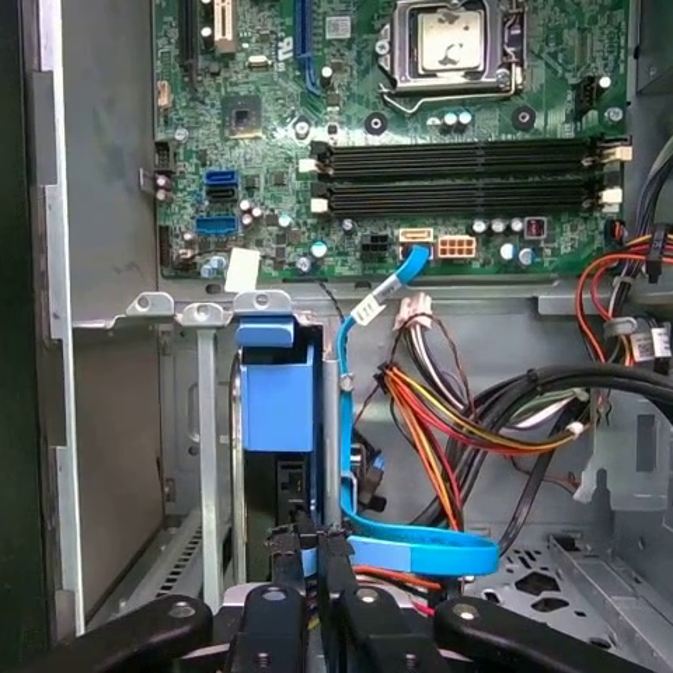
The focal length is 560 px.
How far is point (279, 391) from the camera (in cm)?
16.7
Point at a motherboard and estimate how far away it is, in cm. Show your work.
Pixel: (335, 133)
Edges: (156, 140), (628, 140)
Apparent size = 628 - 156 = 472 px
Real size ~ 24.2 cm
Distance from the camera = focal length * real size / apparent size = 560 * 24.2 / 472 = 28.7 cm
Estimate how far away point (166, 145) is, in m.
0.30
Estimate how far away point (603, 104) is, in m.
0.28
